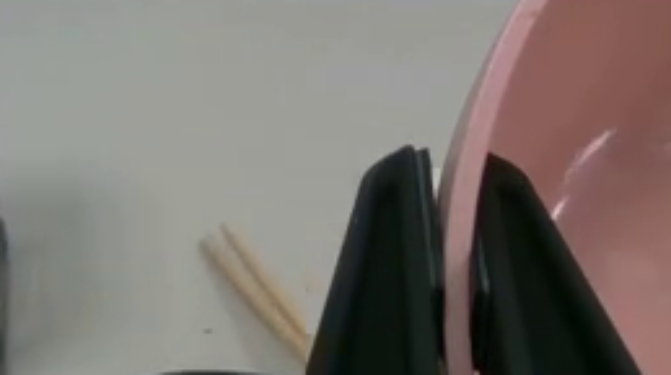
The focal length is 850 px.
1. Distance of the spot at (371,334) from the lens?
93 millimetres
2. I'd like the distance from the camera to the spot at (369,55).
738 millimetres
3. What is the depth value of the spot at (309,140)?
611 millimetres
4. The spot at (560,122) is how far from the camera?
146 millimetres
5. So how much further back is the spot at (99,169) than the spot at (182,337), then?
116 millimetres
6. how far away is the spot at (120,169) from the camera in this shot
561 millimetres
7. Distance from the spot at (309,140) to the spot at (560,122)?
469 millimetres
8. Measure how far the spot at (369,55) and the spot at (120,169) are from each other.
264 millimetres
